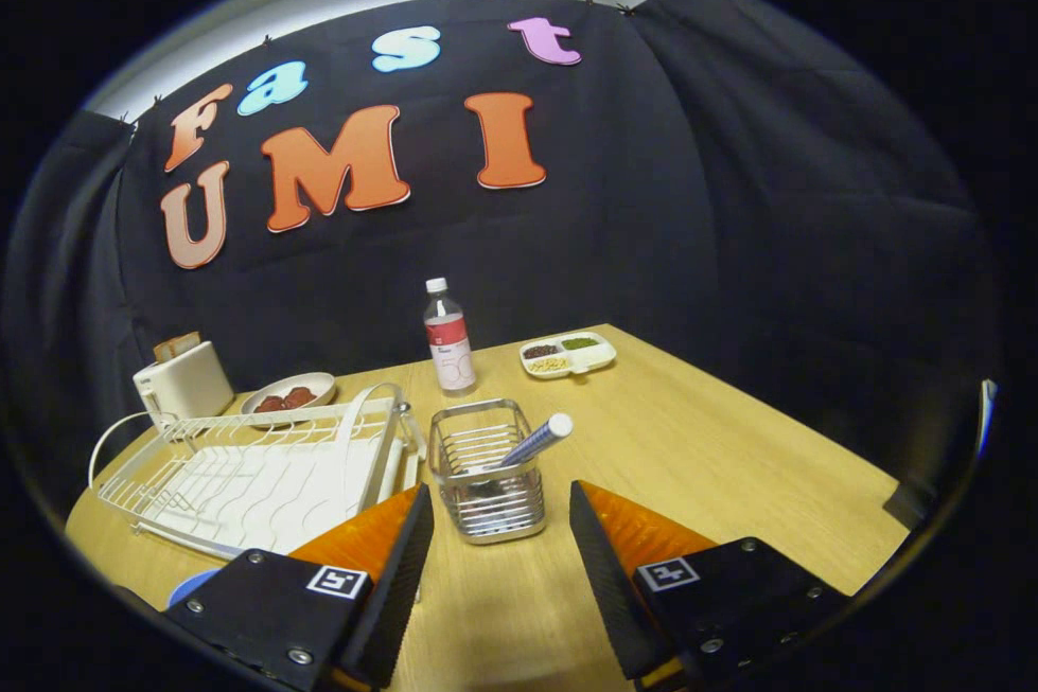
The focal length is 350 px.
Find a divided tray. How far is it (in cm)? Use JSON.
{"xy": [568, 354], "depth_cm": 54.6}
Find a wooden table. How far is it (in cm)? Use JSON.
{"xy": [705, 459], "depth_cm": 28.2}
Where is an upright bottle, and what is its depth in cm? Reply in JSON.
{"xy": [447, 338], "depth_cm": 48.2}
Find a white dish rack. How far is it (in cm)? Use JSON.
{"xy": [261, 472], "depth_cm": 34.5}
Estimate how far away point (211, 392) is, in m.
0.519
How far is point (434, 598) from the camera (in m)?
0.183
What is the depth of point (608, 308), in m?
0.793
